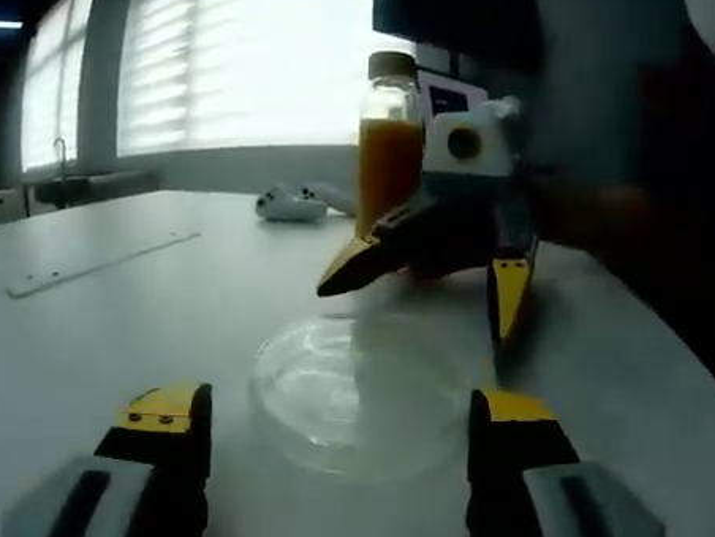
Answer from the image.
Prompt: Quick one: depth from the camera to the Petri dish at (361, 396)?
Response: Approx. 16.5 centimeters

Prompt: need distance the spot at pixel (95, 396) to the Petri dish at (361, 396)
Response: Approx. 15.0 centimeters

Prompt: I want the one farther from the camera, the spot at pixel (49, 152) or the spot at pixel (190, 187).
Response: The spot at pixel (49, 152)

